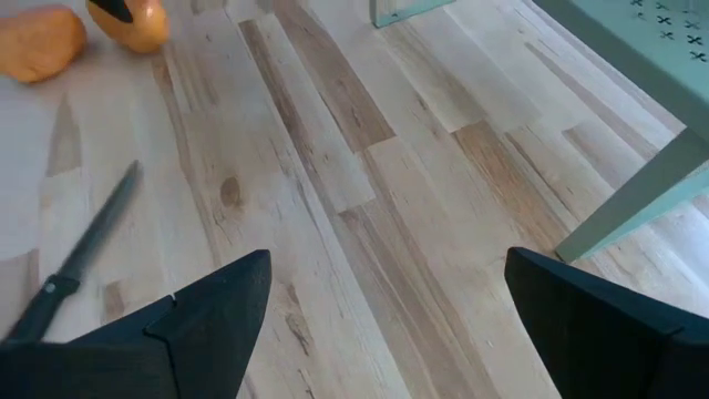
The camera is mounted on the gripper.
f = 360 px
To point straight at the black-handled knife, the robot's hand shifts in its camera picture down.
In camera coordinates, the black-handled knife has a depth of 26.0 centimeters.
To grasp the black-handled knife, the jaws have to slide left.
